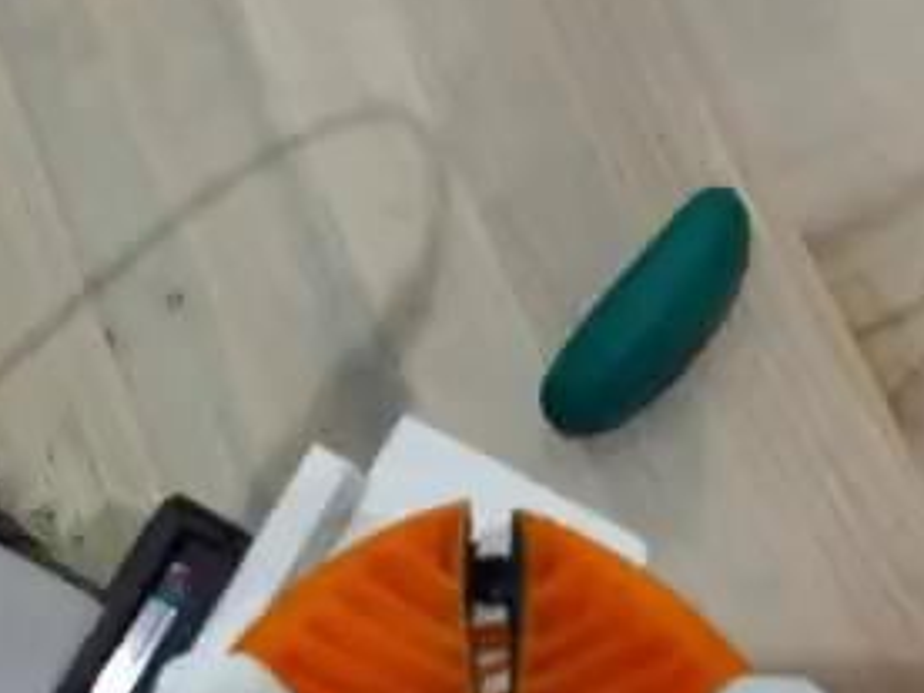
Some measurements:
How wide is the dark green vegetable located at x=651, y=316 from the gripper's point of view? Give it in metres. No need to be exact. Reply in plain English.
To fit around the dark green vegetable located at x=651, y=316, the fingers should spread 0.03 metres.

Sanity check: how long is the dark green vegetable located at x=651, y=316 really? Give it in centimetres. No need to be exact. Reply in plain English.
The estimated length of the dark green vegetable located at x=651, y=316 is 9 centimetres.

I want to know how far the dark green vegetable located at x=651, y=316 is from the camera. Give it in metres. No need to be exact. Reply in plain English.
The dark green vegetable located at x=651, y=316 lies at roughly 0.37 metres from the camera.

